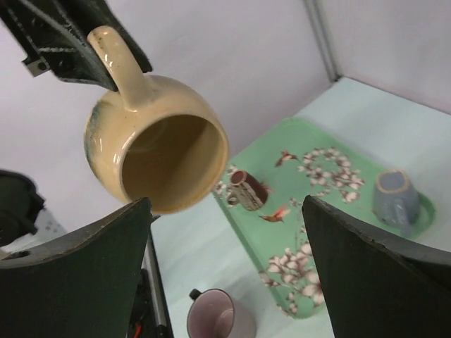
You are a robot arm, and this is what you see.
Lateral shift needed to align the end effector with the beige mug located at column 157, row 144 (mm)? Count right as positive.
-60

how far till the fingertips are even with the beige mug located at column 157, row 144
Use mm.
86

